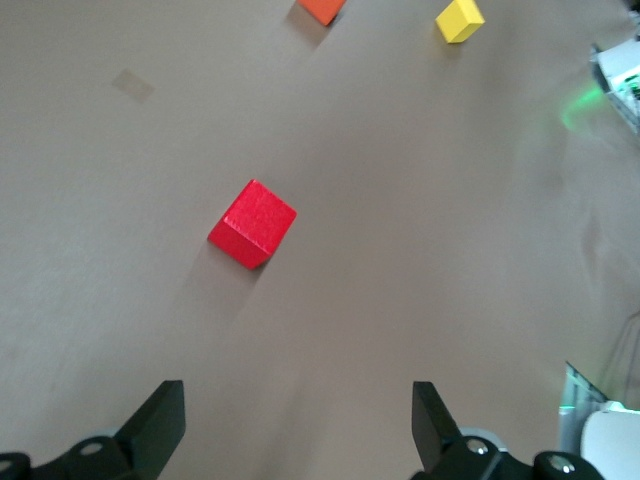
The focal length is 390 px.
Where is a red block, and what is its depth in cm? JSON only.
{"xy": [250, 232], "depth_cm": 31.2}
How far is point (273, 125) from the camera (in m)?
0.418
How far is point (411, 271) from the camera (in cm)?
45.7
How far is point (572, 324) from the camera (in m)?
0.604
